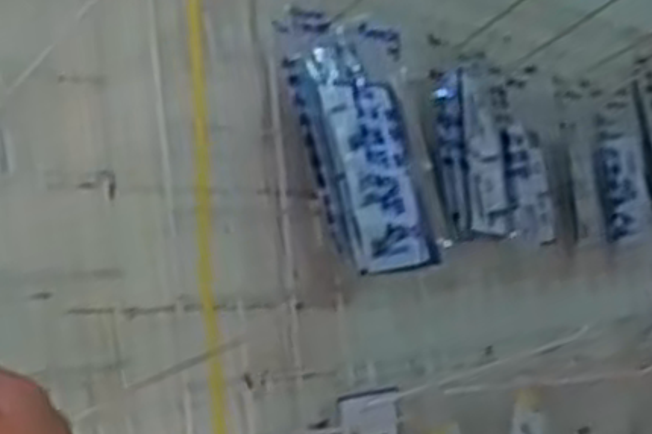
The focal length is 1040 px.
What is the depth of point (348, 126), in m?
0.743
